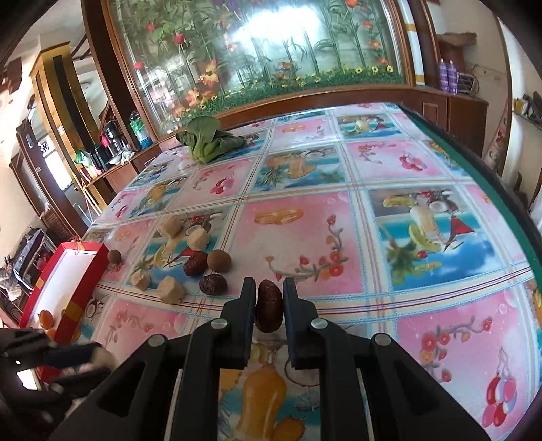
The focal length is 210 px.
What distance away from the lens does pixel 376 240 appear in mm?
167

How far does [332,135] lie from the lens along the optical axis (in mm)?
364

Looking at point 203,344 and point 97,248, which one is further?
point 97,248

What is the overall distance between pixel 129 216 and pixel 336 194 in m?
0.388

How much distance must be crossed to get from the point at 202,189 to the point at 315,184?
18.9cm

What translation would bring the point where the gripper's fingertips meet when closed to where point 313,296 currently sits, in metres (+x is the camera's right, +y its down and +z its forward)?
(0.033, 0.014, 0.019)

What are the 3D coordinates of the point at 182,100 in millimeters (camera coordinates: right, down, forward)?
(-584, -875, 1137)

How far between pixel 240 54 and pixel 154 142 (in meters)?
0.876

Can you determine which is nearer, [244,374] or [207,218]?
[244,374]

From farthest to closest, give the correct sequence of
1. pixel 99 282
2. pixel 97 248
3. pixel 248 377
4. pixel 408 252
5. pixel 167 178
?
pixel 167 178
pixel 97 248
pixel 99 282
pixel 408 252
pixel 248 377

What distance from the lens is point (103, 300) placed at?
205 millimetres

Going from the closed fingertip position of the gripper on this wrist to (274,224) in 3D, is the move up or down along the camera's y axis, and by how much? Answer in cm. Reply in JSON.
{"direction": "up", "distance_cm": 4.1}

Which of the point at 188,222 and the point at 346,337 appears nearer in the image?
the point at 346,337

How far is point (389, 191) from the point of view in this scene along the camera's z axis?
8.13 inches

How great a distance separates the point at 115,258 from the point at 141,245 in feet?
0.162

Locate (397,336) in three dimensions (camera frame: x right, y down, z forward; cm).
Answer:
(8.4, 7.0, 10.5)

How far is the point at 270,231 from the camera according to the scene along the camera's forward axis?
21.3 cm

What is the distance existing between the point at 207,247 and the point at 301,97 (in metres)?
1.132

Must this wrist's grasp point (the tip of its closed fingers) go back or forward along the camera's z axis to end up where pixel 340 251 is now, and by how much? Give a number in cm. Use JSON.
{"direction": "forward", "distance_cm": 4.2}

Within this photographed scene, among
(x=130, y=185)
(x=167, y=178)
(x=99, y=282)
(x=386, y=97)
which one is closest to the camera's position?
(x=99, y=282)

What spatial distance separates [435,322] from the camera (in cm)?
9.9

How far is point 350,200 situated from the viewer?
0.700 feet

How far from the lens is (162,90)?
108.7 cm

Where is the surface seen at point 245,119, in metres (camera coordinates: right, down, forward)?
(-0.141, -0.665, 1.139)

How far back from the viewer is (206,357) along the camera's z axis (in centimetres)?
6.0

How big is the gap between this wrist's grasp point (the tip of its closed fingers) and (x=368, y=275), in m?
0.078

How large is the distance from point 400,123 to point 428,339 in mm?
424
